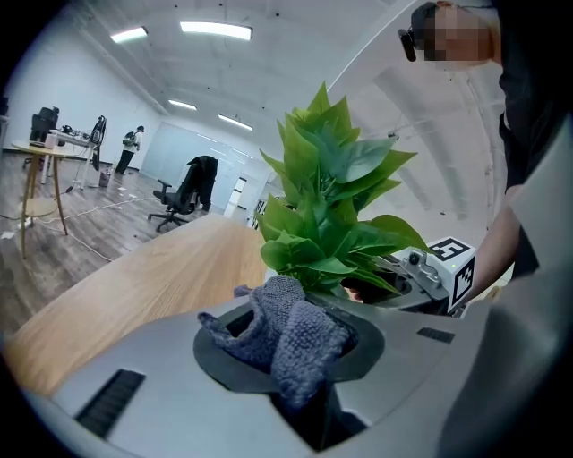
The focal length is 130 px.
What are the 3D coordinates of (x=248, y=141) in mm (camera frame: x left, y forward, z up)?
(1498, 4758, 3457)

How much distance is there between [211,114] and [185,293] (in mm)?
6273

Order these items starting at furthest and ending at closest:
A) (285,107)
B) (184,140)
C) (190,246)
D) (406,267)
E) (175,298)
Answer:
(184,140) → (285,107) → (190,246) → (406,267) → (175,298)

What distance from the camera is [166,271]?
179 mm

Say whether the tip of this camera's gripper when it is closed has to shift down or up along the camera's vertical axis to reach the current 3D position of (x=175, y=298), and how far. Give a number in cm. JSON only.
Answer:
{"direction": "down", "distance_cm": 4.7}

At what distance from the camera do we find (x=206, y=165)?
1500 millimetres

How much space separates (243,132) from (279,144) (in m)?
1.508

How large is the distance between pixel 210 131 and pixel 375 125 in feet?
18.368

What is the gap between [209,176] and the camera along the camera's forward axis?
164.1 cm

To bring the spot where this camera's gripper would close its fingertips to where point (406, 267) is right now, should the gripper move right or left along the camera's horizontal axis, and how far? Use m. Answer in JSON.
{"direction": "right", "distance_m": 0.210}

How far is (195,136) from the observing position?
4.117 meters

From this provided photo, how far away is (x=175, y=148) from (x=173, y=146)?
11.7cm

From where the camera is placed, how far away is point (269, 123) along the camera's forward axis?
4196mm

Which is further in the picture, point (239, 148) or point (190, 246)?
point (239, 148)

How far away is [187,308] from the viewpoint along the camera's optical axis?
14.7cm

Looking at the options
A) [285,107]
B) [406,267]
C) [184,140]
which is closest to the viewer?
[406,267]

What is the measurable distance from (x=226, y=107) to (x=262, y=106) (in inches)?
59.03

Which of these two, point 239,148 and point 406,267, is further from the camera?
point 239,148

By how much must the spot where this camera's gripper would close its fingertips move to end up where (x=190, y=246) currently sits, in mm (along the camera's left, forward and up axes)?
(244, 182, 9)

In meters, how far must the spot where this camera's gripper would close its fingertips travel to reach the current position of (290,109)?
4.750

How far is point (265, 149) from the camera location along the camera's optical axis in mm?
5036

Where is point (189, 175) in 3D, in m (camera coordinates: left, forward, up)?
(1.208, 1.422, 0.659)

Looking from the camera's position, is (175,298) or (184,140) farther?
(184,140)

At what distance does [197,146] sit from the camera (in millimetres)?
4239

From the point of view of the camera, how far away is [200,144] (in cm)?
427.1

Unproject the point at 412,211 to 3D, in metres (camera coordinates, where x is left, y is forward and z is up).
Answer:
(-5.711, 4.811, 0.764)

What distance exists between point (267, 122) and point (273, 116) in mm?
445
